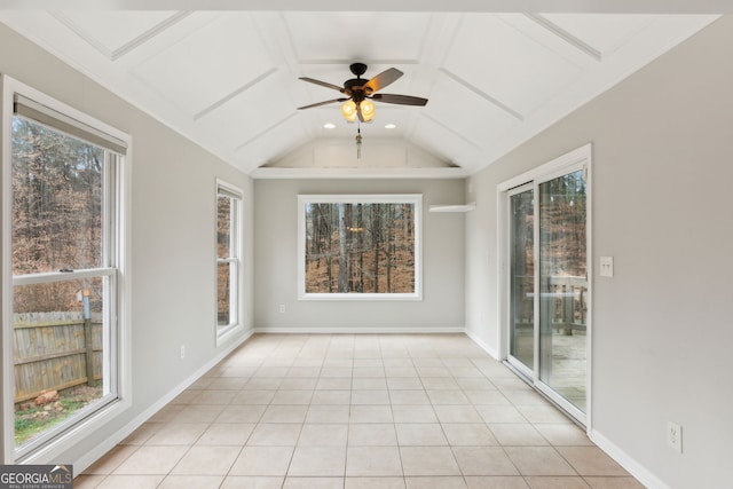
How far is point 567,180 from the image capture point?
3049mm

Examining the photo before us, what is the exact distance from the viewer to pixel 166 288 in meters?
3.20

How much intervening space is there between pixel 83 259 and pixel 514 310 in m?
3.98

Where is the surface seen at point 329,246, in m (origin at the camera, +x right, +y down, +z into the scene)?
(-0.59, 0.04, 5.97)

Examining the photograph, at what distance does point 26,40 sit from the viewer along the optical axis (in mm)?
1868

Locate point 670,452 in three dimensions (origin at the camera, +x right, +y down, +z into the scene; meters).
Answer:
(1.56, 1.07, 1.94)

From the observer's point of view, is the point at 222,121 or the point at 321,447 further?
the point at 222,121

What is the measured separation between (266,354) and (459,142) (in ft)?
11.7

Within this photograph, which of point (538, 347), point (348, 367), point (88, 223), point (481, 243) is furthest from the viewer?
point (481, 243)

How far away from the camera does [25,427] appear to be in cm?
195

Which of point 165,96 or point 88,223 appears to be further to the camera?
point 165,96

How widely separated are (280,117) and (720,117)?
12.3 ft

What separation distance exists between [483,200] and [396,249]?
1.60 meters

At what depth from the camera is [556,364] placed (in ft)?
10.8

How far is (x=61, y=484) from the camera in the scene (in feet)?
6.65

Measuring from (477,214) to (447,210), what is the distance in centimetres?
50

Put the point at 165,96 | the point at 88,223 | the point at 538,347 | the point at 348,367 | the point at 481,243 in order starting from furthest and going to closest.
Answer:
the point at 481,243, the point at 348,367, the point at 538,347, the point at 165,96, the point at 88,223

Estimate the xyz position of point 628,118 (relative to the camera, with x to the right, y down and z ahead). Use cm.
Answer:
(155, -75, 225)

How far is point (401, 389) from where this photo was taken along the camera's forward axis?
11.6ft

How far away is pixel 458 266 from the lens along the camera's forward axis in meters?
5.85

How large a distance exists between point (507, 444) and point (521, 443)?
0.10m

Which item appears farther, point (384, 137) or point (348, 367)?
point (384, 137)

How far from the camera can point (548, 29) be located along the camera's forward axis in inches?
92.4
